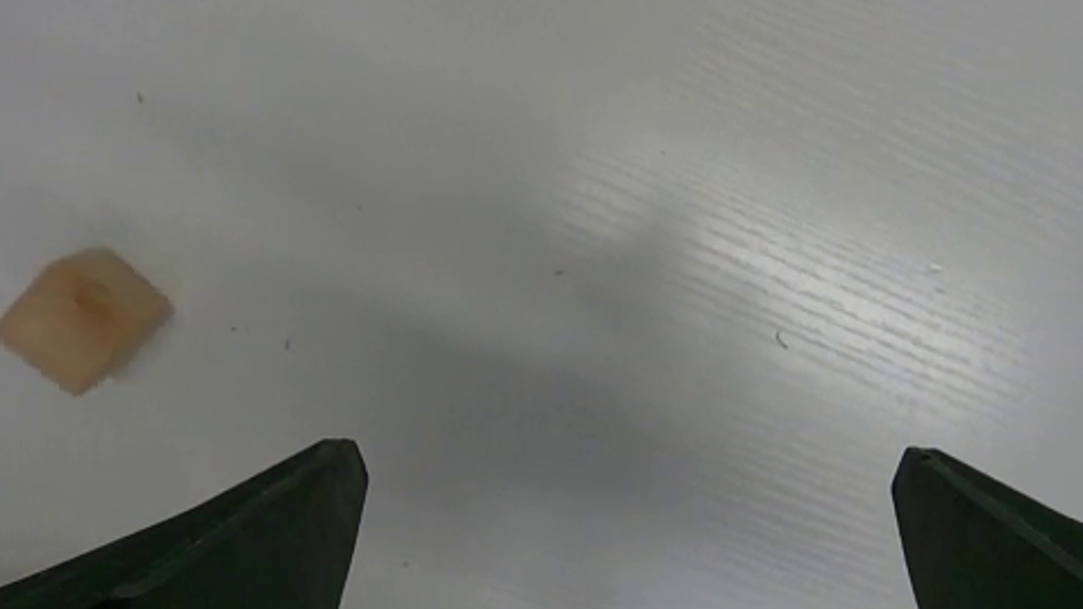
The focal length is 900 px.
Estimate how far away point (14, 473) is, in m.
0.293
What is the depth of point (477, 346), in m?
0.288
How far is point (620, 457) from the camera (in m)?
0.291
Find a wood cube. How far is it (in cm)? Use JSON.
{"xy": [89, 310], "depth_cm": 26.2}
